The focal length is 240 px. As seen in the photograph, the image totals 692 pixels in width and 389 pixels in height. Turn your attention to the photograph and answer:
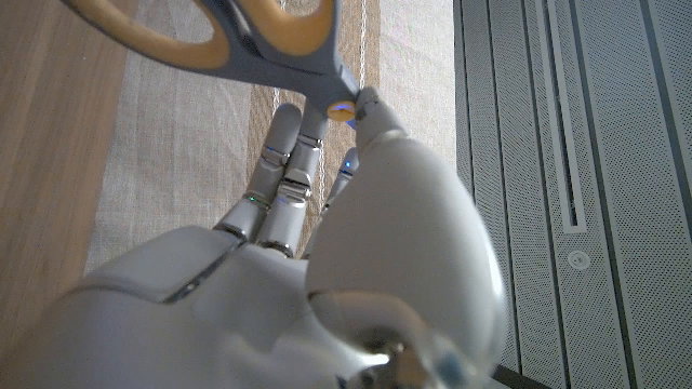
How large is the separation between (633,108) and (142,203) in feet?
5.113

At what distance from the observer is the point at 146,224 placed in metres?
0.436

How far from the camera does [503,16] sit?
143.5 cm

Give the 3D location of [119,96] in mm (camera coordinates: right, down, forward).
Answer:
(-425, -181, 443)

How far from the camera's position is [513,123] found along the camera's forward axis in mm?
1304

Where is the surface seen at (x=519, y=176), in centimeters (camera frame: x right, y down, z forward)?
(87.4, -12.7, 124.4)

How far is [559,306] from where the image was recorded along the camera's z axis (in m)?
1.035

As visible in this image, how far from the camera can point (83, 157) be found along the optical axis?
0.366 meters

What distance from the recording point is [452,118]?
2.498 feet

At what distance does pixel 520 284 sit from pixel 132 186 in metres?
1.496

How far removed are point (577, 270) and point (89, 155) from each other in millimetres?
1522

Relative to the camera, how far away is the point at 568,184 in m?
1.055

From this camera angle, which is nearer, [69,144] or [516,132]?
[69,144]

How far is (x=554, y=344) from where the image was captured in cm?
104.2

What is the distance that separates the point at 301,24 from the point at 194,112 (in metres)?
0.513

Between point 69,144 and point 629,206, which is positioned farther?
point 629,206

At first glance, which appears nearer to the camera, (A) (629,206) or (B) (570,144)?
(A) (629,206)
